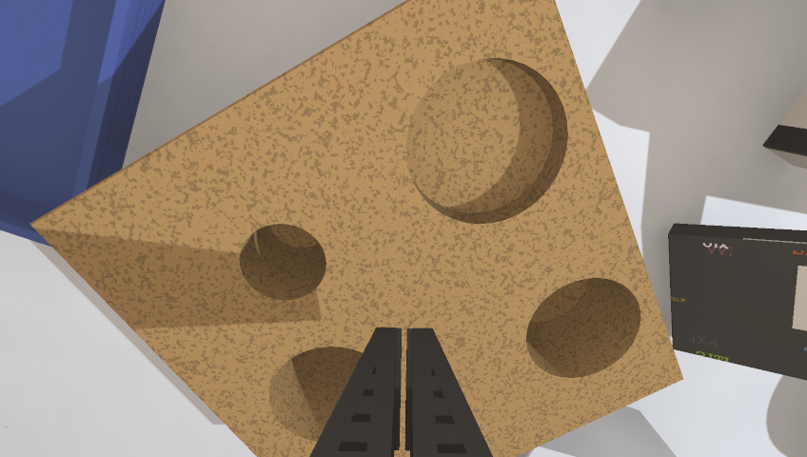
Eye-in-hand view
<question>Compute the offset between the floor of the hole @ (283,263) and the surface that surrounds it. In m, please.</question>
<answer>about 0.03 metres</answer>
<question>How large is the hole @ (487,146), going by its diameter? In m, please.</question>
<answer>about 0.04 metres</answer>
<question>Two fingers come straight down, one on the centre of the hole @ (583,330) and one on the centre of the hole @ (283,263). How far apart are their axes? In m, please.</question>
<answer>about 0.09 metres</answer>
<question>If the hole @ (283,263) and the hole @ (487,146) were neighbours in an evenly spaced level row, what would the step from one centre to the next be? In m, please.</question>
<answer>about 0.06 metres</answer>
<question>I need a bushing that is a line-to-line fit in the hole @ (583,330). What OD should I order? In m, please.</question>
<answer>about 0.03 metres</answer>
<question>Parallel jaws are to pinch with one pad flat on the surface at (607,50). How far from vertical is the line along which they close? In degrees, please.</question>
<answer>about 0°</answer>
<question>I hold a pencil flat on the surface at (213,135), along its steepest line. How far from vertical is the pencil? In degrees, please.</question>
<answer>about 90°</answer>
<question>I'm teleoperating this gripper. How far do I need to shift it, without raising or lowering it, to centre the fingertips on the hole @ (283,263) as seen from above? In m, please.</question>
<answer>about 0.03 metres</answer>
